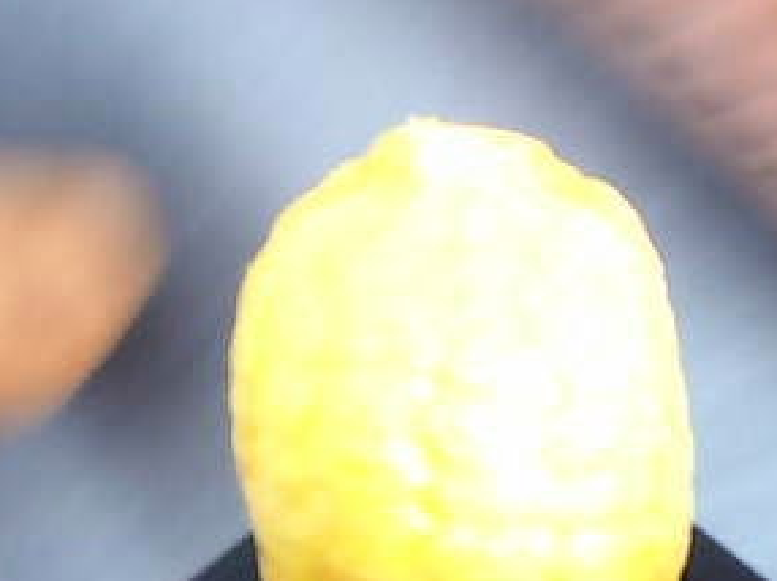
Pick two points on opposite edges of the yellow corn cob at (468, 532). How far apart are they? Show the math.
Actual size ~ 4.3 cm
Edge pixels: (254, 532), (691, 532)
Size in pixels = 691 - 254 = 437 px
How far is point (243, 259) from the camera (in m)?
0.35
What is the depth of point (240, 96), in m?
0.37
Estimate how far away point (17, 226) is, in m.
0.29
